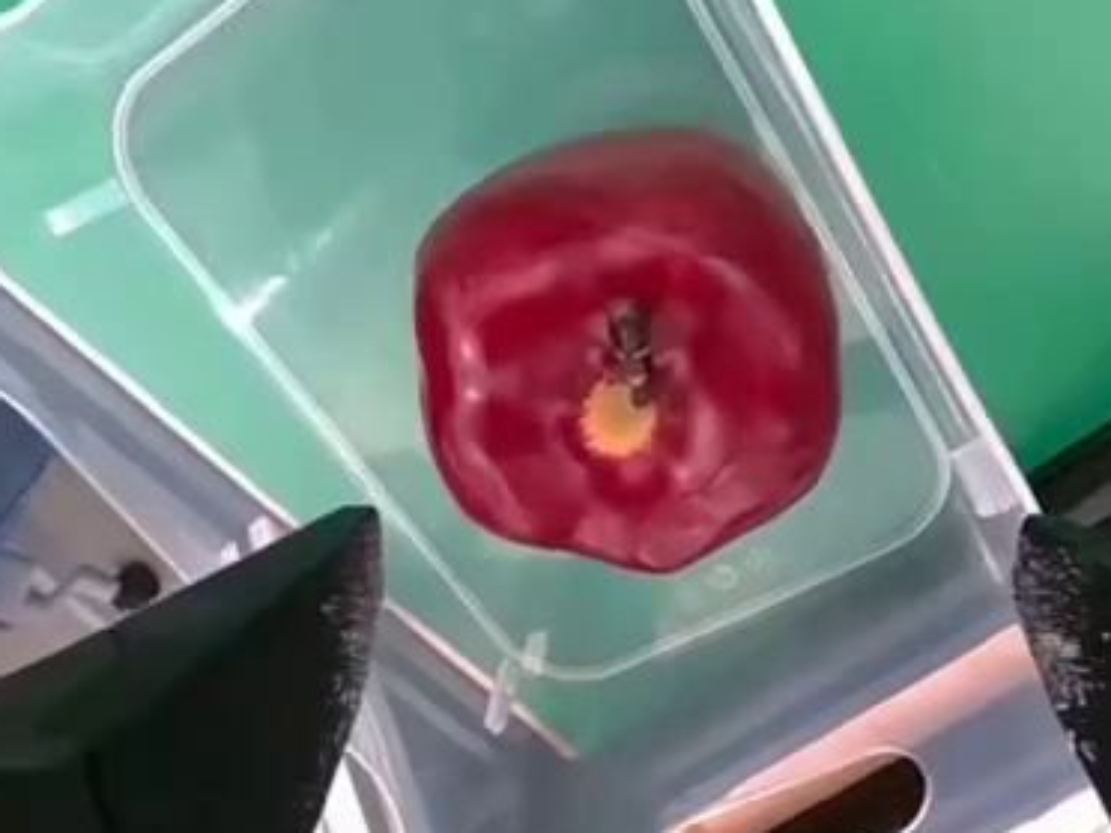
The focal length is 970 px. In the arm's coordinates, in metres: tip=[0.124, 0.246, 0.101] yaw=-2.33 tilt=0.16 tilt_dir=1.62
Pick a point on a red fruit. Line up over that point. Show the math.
Red fruit: pixel (625, 350)
Going straight down, the gripper lands at: (714, 440)
Error right in the picture ~ -0.012 m
Error up in the picture ~ 0.013 m
Picture right, in the arm's axes = (cos(yaw), sin(yaw)) = (cos(-2.33), sin(-2.33)) = (-0.688, -0.725)
Picture up, in the arm's axes = (-sin(yaw), cos(yaw)) = (0.725, -0.688)
Move = error right * picture right + error up * picture up = -0.012 * (-0.688, -0.725) + 0.013 * (0.725, -0.688) = (0.018, 0.000) m
Goal = tip + move = (0.124, 0.246) + (0.018, 0.000) = (0.142, 0.246) m
Distance to move = sqrt(0.018**2 + 0.000**2) = 0.018 m
Lined up to begin with (within 0.02 m)? 0.018 < 0.02, so yes
